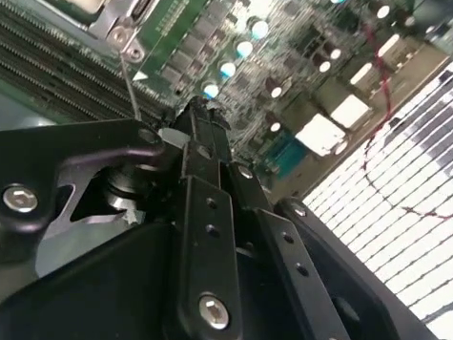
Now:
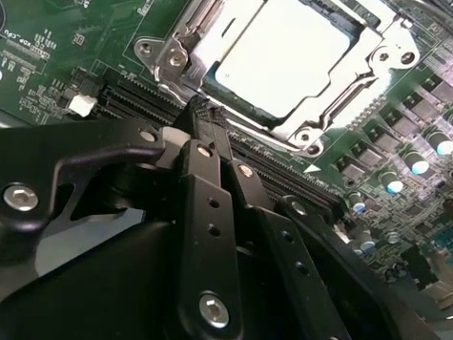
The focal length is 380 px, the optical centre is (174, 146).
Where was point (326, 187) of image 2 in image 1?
[157, 97]
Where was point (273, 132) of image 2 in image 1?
[90, 30]
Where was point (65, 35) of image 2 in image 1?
out of view
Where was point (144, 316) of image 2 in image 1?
on the gripper
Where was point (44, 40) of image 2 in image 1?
out of view
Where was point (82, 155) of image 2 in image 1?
on the gripper
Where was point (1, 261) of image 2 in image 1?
on the gripper
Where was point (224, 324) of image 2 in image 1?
on the gripper
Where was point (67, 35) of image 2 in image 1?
out of view
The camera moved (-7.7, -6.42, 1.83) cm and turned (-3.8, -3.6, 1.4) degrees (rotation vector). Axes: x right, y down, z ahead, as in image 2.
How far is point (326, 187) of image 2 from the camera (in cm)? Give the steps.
In image 1: (157, 97)
Lens distortion: small
Corrected for the turn = (157, 97) rotated by (3.8, 3.6, -1.4) degrees = (179, 71)
Disparity in x = 179 - 326 = -147 px
Pixels from centre = 179 - 174 = 5 px
Depth = (focal length * move right - pixels from centre * move ahead) / disparity = (380 * (-7.7) - 5 * 1.83) / (-147) = (-2926 - 9.15) / (-147) = -2935.15 / (-147) = 20.0 cm
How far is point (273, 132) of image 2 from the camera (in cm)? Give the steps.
In image 1: (90, 30)
Lens distortion: small
Corrected for the turn = (90, 30) rotated by (3.8, 3.6, -1.4) degrees = (110, 5)
Disparity in x = 110 - 273 = -163 px
Pixels from centre = 110 - 174 = -64 px
Depth = (focal length * move right - pixels from centre * move ahead) / disparity = (380 * (-7.7) - (-64) * 1.83) / (-163) = (-2926 - (-117.12)) / (-163) = -2808.88 / (-163) = 17.2 cm
